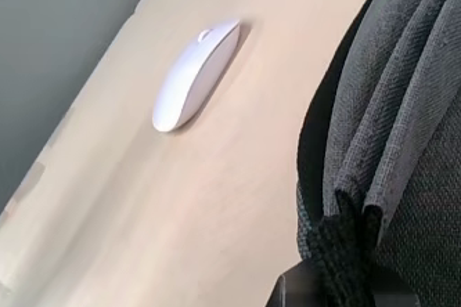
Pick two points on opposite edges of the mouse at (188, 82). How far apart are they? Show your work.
True size: about 10.4 cm
Edges: (157, 130), (231, 19)
Size in pixels = sqrt((231 - 157)^2 + (130 - 19)^2) = 133 px
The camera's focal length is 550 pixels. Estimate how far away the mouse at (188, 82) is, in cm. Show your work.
Depth = focal length * true size / size in pixels = 550 * 10.4 / 133 = 43.0 cm
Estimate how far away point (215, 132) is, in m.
0.37
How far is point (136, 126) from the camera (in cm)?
48.4
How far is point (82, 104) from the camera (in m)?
0.65
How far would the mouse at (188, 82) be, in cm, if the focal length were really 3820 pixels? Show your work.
Depth = focal length * true size / size in pixels = 3820 * 10.4 / 133 = 298.7 cm
